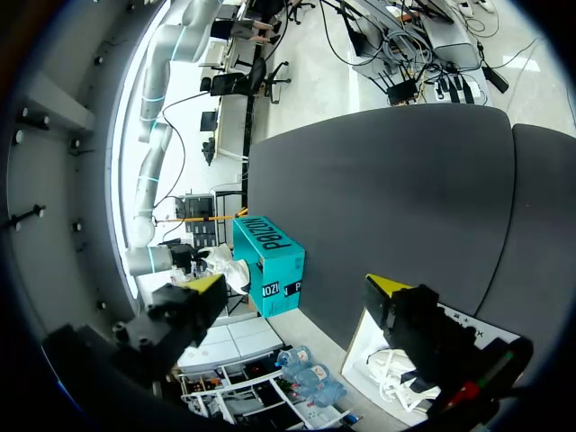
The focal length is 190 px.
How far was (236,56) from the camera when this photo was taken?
6.420 feet

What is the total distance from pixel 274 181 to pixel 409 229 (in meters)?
0.617

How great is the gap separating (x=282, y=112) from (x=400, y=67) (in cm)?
177.4

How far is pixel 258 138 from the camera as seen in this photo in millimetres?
2982

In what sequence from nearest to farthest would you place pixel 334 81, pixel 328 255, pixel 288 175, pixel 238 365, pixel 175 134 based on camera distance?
pixel 328 255, pixel 288 175, pixel 334 81, pixel 238 365, pixel 175 134

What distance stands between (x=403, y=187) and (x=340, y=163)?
0.643ft

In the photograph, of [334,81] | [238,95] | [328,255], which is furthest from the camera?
[238,95]

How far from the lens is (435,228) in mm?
277

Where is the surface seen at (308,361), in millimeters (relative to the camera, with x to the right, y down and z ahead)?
(216, 2033, 1975)

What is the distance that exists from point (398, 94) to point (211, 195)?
281.2 centimetres

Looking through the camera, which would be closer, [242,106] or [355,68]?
[355,68]

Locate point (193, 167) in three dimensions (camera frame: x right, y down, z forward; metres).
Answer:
(-1.669, -0.742, 2.852)

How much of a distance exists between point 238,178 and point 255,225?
273.3cm

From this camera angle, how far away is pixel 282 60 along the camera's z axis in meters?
2.165

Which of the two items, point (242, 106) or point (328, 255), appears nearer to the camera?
point (328, 255)

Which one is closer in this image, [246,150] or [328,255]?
[328,255]

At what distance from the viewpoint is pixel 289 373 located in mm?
1769

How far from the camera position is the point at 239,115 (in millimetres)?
3123

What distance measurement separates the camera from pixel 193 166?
284.0 centimetres

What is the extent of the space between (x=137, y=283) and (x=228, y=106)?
390.8 centimetres

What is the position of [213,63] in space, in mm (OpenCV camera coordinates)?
(-1414, -2665, 2411)

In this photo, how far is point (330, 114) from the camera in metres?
1.527

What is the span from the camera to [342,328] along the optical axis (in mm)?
494
